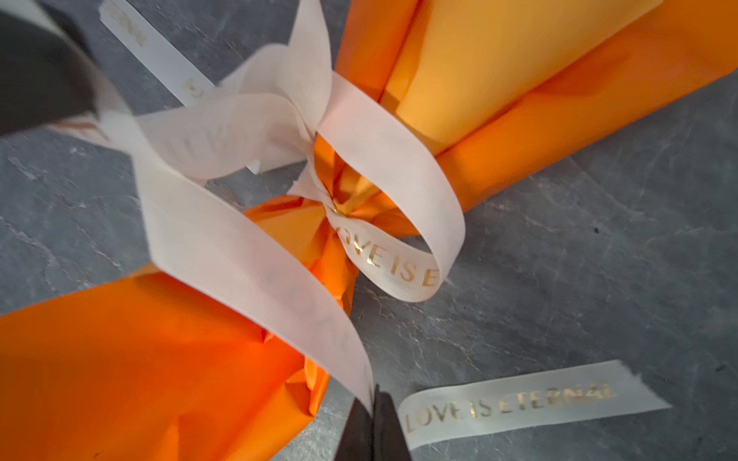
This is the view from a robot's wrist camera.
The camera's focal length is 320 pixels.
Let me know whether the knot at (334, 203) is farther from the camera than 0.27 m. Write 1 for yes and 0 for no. 0
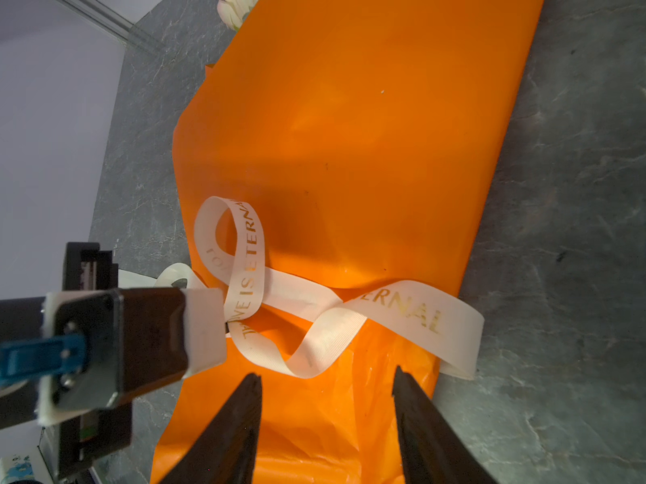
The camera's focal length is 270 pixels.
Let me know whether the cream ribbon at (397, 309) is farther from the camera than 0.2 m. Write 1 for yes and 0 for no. 0
